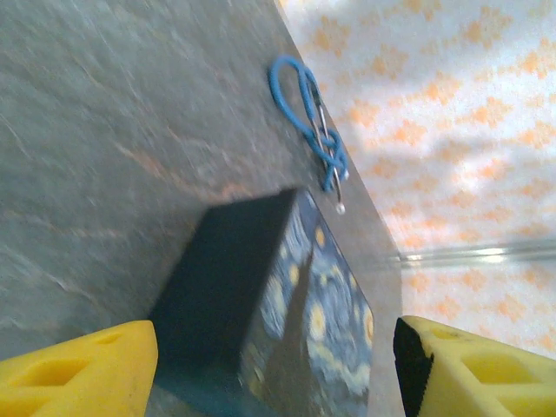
The point at <509, 83> or the point at <291, 62>, farther from camera?
Answer:
The point at <509, 83>
Of the point at <169, 211> and the point at <516, 192>, which lies nearer to the camera?
Answer:
The point at <169, 211>
Give me the depth of the point at <339, 338>. Round it.
Answer:
~23 centimeters
What's the distance from my viewpoint to the point at <449, 157>? Round it.
Answer:
~62 centimeters
What's the z-distance of the point at <220, 148> from the camera? Round it.
Answer:
~27 centimeters
How far are the point at <509, 83> and the point at <220, 148> from each other? Round it.
Answer:
~46 centimeters
